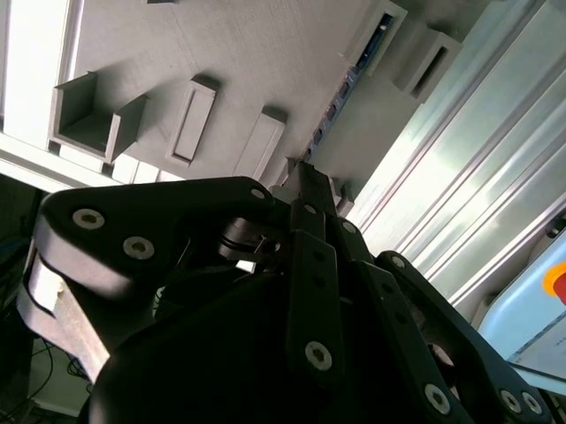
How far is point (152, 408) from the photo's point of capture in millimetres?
51

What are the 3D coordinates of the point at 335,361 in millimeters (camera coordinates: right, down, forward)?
(10, 28, 65)

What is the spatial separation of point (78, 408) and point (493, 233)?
2.24m

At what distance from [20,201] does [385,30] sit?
141.5cm

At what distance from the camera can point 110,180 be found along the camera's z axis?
0.889ft

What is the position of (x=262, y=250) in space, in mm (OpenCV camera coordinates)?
(-6, 13, 108)

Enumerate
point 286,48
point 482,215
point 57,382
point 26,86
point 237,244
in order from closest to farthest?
point 237,244, point 286,48, point 26,86, point 482,215, point 57,382

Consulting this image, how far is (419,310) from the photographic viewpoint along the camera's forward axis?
0.11 metres

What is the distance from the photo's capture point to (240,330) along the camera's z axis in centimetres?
7.0

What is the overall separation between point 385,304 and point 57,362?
2.00m

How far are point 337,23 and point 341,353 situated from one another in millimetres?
191

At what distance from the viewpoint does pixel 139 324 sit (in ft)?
0.23

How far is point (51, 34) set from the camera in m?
0.21

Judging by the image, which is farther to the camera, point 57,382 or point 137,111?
point 57,382

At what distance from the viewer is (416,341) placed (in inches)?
3.07

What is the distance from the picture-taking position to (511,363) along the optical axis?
0.31 metres

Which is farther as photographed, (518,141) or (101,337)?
(518,141)

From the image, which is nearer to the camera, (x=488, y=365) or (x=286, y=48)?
(x=488, y=365)

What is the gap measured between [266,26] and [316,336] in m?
0.19

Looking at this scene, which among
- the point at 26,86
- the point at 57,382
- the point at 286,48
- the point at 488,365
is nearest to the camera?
the point at 488,365

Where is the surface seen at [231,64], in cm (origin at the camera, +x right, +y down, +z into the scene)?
(-3.1, -8.9, 21.4)

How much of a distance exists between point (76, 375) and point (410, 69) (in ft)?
6.65

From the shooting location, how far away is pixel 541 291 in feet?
0.88
